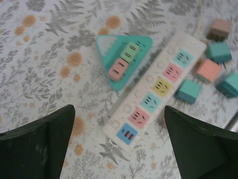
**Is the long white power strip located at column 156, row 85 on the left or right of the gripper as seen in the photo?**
Right

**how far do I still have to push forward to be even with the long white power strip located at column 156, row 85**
Roughly 0.134 m

